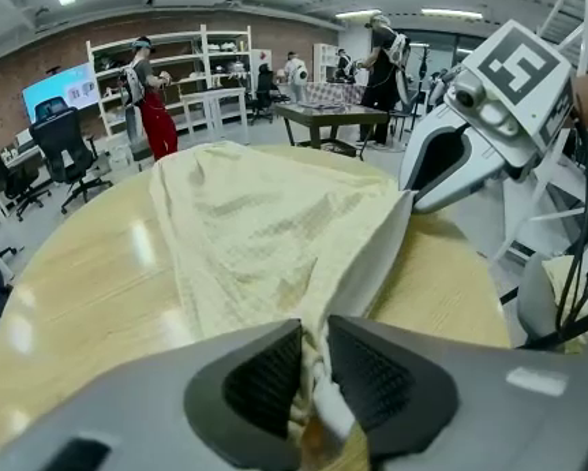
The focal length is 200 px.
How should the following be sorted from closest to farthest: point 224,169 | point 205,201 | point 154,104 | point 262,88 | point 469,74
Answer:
1. point 469,74
2. point 205,201
3. point 224,169
4. point 154,104
5. point 262,88

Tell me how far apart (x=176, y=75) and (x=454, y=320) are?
4.967m

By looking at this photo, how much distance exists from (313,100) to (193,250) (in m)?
3.250

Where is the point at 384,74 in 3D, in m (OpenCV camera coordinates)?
(1.083, -1.964, 1.947)

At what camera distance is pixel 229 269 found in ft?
0.578

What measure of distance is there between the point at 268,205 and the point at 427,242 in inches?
7.12

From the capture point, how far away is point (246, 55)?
3.404 meters

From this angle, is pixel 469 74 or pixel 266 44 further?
pixel 266 44

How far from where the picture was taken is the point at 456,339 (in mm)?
130

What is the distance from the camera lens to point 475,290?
0.486 ft

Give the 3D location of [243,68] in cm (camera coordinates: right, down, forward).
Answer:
(-112.9, -349.3, 353.3)

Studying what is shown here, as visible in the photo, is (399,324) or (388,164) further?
(388,164)

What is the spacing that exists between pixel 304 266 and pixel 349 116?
125.2cm

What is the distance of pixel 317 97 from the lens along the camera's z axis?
2619 millimetres

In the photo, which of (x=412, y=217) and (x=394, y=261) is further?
(x=412, y=217)

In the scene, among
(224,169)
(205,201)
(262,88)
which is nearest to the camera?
(205,201)

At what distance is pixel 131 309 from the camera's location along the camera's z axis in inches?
5.85

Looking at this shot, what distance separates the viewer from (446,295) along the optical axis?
0.485 feet

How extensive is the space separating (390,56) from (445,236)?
9.070 feet

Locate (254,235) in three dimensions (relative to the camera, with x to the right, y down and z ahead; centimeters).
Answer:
(-3.9, 0.0, 20.4)

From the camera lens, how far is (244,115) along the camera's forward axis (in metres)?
2.500

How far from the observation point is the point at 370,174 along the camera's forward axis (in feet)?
1.028

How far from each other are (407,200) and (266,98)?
446.7 centimetres
